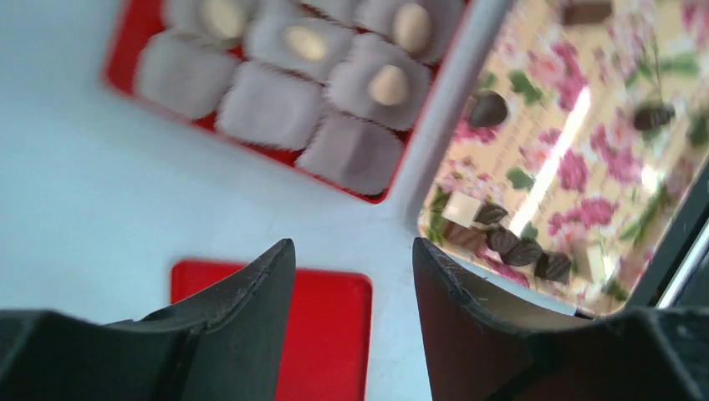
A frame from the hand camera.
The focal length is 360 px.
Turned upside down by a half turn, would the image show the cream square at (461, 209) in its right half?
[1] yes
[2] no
[2]
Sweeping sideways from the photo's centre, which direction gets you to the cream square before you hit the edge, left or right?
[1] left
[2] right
[2]
